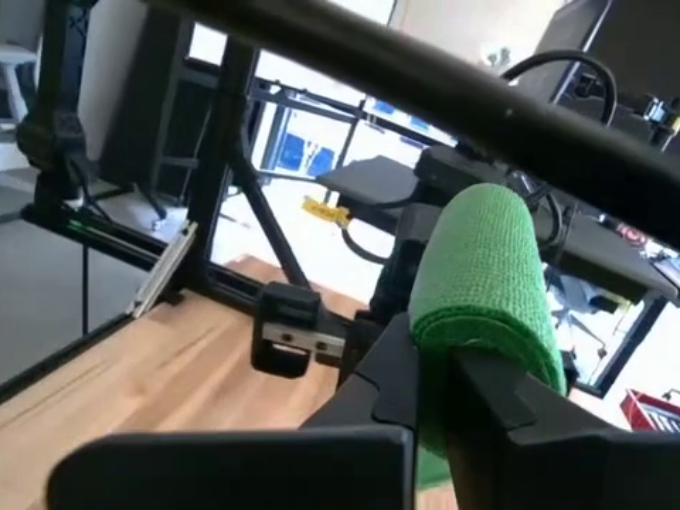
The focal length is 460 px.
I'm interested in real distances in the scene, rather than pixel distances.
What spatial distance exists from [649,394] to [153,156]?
10.014 feet

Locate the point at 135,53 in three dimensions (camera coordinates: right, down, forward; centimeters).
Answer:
(-116.8, -115.9, 274.2)

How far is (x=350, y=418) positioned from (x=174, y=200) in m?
3.08

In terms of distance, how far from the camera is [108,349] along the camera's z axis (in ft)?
1.81

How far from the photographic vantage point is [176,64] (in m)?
2.50

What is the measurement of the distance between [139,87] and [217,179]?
8.007ft

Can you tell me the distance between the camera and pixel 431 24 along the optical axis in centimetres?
299.2

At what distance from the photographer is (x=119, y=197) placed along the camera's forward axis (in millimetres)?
2771

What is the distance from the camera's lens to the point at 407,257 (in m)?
0.26

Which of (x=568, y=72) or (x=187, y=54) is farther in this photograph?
(x=187, y=54)

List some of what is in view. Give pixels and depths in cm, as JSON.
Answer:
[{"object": "bandage", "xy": [488, 289], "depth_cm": 9.0}]

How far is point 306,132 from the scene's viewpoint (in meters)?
3.38

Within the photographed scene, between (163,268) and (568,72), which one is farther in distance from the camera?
(568,72)

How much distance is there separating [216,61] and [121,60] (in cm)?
60.2

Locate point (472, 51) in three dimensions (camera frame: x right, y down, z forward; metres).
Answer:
(0.882, -1.354, 2.969)

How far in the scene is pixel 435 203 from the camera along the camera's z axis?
0.30 metres

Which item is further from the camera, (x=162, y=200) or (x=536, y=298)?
(x=162, y=200)

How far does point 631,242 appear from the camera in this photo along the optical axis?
116.3 cm
